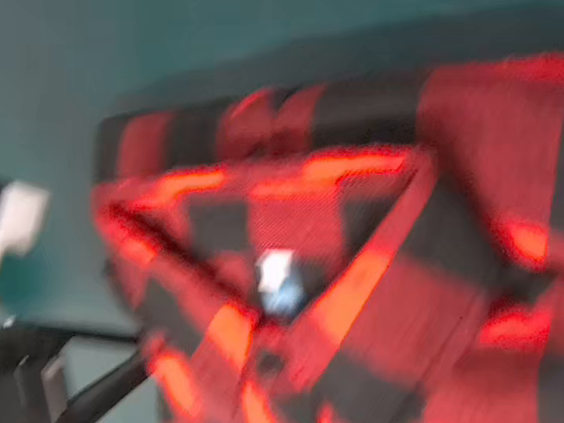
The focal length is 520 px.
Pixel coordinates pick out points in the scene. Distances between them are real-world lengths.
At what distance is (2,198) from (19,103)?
14.3cm

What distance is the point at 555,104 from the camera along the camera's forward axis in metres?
0.137

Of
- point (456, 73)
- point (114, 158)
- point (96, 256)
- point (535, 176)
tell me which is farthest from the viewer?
point (96, 256)

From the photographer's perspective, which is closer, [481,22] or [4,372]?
[481,22]

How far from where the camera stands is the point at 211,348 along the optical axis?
223 mm

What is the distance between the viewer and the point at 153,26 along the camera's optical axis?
26.9 cm

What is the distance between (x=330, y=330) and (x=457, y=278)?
0.044 m

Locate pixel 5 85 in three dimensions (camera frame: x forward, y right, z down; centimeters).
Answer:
(39.4, -20.3, -8.4)

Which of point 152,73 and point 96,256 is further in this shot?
point 96,256

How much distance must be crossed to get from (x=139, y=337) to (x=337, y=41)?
0.179 meters

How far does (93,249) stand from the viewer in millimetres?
366

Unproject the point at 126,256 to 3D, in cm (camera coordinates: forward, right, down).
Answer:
(24.7, -7.4, 2.1)

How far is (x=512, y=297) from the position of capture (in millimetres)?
158

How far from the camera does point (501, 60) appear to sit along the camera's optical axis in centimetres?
16.5

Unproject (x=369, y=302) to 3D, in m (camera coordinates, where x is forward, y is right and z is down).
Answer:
(0.162, 0.027, 0.027)

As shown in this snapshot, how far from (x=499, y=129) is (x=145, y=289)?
0.166 m

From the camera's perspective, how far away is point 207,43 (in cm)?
24.6

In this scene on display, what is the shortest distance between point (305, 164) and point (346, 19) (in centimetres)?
5.6

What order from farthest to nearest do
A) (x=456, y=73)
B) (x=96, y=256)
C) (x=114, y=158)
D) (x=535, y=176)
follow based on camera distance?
(x=96, y=256) > (x=114, y=158) > (x=456, y=73) > (x=535, y=176)

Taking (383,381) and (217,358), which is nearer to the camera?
(383,381)

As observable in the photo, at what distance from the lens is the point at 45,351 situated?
0.856ft

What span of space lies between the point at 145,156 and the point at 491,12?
6.14 inches

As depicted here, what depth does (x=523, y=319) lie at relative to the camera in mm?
157
